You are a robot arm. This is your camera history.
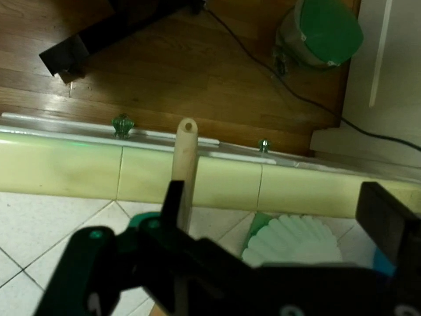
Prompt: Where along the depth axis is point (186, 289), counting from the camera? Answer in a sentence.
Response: As far as I can tell, point (186, 289) is 3.8 inches from the camera.

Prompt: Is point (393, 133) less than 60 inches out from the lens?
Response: yep

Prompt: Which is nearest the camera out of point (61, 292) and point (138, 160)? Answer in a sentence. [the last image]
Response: Between point (138, 160) and point (61, 292), the nearer to the camera turns out to be point (61, 292).

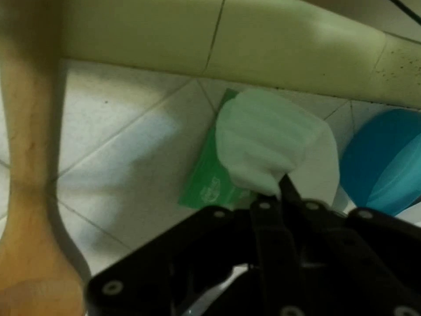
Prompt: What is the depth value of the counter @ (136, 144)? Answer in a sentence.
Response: Looking through the camera, the counter @ (136, 144) is about 7.3 inches away.

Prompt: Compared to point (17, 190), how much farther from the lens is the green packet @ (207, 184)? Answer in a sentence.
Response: From the viewpoint, the green packet @ (207, 184) is farther than point (17, 190) by approximately 2.2 inches.

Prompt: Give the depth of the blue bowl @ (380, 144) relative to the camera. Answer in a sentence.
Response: From where the picture was taken, the blue bowl @ (380, 144) is about 11.1 inches away.

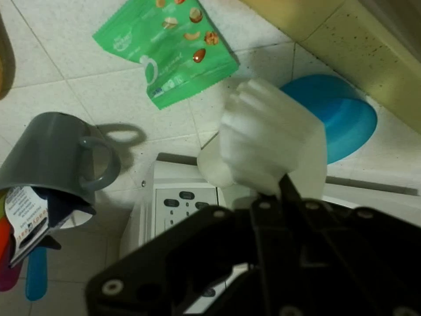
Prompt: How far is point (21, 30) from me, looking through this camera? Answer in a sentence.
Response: Relative to the camera, point (21, 30) sits at a depth of 10.1 inches.

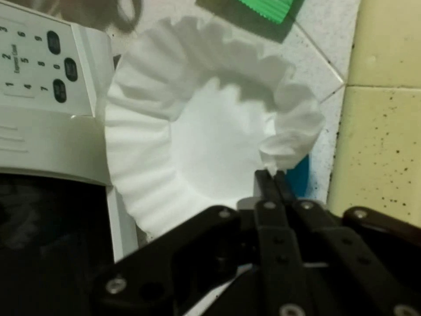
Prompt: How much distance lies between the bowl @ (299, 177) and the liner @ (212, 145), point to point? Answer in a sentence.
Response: Measured point to point, the bowl @ (299, 177) and the liner @ (212, 145) are 2.7 inches apart.

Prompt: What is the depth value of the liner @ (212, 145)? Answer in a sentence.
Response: The liner @ (212, 145) has a depth from the camera of 7.9 inches.

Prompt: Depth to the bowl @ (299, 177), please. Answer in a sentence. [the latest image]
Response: Measured from the camera, the bowl @ (299, 177) is 8.8 inches away.

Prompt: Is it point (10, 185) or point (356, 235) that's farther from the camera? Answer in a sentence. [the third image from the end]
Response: Of point (10, 185) and point (356, 235), the one sitting further away is point (10, 185).

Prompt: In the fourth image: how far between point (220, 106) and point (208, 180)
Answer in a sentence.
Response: Taking depth into account, point (220, 106) and point (208, 180) are 1.8 inches apart.

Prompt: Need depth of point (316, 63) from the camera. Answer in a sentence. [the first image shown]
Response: The range from the camera to point (316, 63) is 44.0 inches.

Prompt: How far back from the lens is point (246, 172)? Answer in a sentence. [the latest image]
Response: Point (246, 172) sits 7.6 inches from the camera.

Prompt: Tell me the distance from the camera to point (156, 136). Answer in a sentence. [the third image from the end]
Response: Measured from the camera, point (156, 136) is 7.5 inches away.

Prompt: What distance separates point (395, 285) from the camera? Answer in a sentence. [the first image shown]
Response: Point (395, 285) is at a depth of 3.0 inches.

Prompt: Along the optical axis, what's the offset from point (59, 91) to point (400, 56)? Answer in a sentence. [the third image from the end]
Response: Point (400, 56) is more remote from the camera than point (59, 91) by 4.4 inches.

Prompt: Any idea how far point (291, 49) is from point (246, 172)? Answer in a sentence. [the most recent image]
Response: Taking depth into account, point (291, 49) and point (246, 172) are 3.7 inches apart.

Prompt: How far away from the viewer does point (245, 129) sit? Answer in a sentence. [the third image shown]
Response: The z-distance from the camera to point (245, 129) is 6.5 inches.

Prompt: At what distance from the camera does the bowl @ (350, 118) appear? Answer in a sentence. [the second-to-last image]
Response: Looking through the camera, the bowl @ (350, 118) is about 12.5 inches away.

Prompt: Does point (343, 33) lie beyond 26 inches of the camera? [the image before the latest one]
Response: nope

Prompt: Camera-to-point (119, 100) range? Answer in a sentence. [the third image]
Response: The camera sees point (119, 100) at a depth of 12.8 inches.

